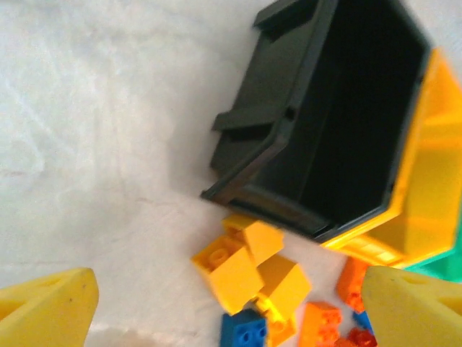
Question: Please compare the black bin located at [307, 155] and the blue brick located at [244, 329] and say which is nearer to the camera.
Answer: The blue brick, it seems.

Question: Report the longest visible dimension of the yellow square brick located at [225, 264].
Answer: Estimated 4.9 cm.

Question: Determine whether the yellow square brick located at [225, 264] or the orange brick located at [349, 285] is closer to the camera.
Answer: I'd say the yellow square brick.

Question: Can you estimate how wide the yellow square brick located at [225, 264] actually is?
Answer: It's about 3.4 cm across.

